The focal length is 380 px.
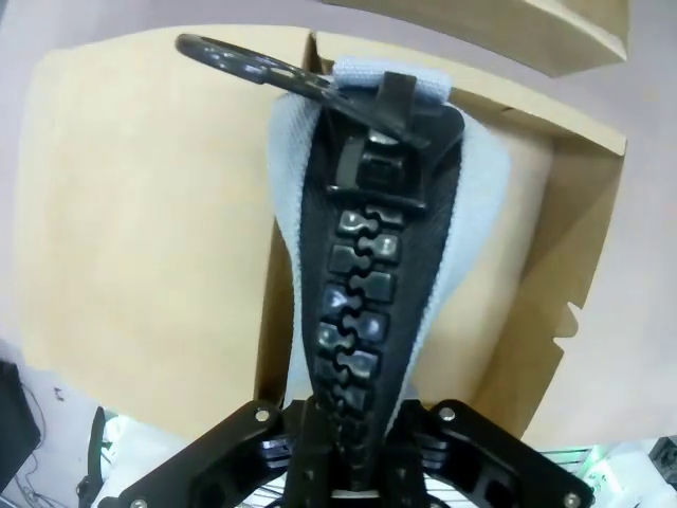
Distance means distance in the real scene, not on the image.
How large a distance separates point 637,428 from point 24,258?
664 mm

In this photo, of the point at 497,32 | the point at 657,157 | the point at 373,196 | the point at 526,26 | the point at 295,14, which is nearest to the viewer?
the point at 373,196

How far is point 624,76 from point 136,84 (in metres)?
0.37

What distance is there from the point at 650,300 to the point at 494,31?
0.996ft

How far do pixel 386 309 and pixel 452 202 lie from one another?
28 mm

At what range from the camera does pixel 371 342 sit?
0.08 metres

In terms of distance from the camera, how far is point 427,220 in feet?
0.26

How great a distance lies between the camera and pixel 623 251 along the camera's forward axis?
0.28 metres

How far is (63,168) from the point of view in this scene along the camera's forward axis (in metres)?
0.19

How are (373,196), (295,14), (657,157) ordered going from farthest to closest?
(657,157), (295,14), (373,196)

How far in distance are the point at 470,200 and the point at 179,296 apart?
16.7 cm

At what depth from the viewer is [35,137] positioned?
194mm

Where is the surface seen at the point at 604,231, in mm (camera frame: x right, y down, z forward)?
(162, -18, 194)

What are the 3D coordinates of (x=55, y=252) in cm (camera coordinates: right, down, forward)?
(-19.1, -0.6, 20.7)

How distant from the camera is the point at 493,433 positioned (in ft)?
0.30

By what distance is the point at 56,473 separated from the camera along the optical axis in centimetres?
149.6

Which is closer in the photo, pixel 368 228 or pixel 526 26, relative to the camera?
pixel 368 228

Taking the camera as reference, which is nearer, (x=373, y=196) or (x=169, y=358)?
(x=373, y=196)

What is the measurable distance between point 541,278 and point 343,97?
23.3 cm

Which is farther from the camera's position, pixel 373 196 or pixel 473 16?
pixel 473 16

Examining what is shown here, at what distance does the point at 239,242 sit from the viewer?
184 mm

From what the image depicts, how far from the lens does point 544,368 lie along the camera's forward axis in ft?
0.75

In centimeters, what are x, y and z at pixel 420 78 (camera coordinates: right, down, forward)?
(2.0, -4.5, 8.5)
